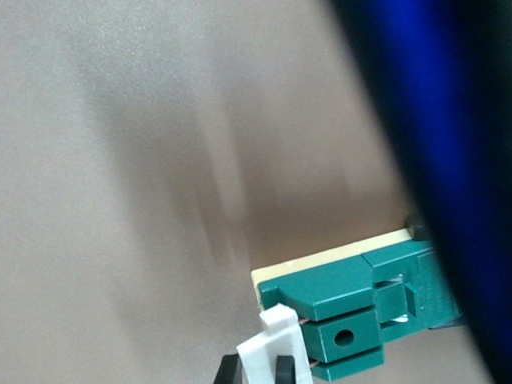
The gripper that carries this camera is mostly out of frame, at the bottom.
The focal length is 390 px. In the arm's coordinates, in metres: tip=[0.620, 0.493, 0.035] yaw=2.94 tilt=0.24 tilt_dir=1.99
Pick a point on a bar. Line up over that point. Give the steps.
Bar: at (277, 350)
Where the gripper would land: (258, 382)
Offset right in the image ≈ 0.008 m
Offset up in the image ≈ 0.017 m
Image right, in the arm's axes = (cos(yaw), sin(yaw)) = (cos(2.94), sin(2.94)) = (-0.980, 0.200)
Image up, in the arm's axes = (-sin(yaw), cos(yaw)) = (-0.200, -0.980)
Move = offset right × image right + offset up × image up = 0.008 × (-0.980, 0.200) + 0.017 × (-0.200, -0.980) = (-0.011, -0.015) m
Target = tip + move = (0.620, 0.493) + (-0.011, -0.015) = (0.609, 0.478) m
Distance to move = √((-0.011)² + (-0.015)²) = 0.019 m
Lined up before the move (within 0.02 m)? 0.019 < 0.02, so yes
